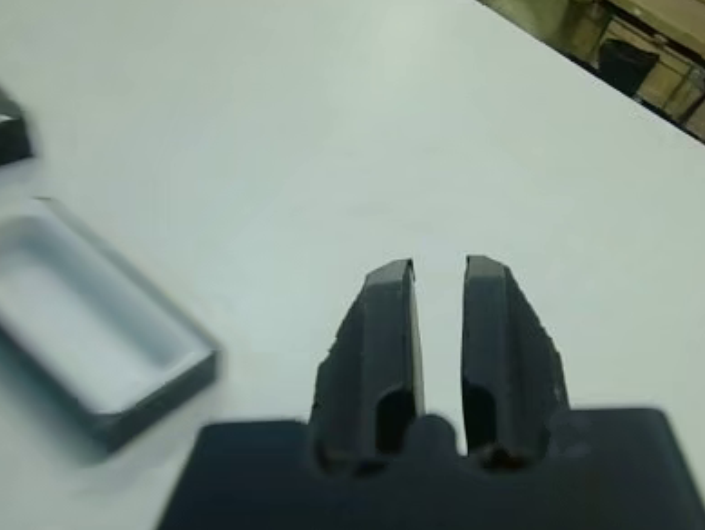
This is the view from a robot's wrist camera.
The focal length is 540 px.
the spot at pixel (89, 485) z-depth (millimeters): 192
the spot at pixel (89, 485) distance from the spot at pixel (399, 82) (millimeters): 373
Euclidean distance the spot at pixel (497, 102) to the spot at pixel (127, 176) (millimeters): 325
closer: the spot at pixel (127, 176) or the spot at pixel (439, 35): spot at pixel (127, 176)
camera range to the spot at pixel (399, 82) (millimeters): 461
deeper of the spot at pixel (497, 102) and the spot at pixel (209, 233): spot at pixel (497, 102)
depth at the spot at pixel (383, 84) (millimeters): 450
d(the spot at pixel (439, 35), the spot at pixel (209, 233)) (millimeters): 390
